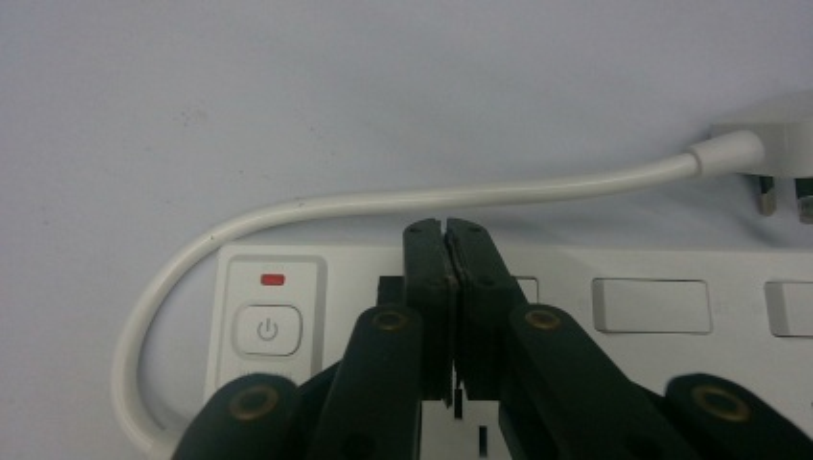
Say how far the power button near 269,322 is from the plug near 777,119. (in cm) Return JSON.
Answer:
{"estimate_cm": 14.4}
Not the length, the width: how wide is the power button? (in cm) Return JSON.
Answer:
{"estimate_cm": 1.8}
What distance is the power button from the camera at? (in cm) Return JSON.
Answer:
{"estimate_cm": 10.9}
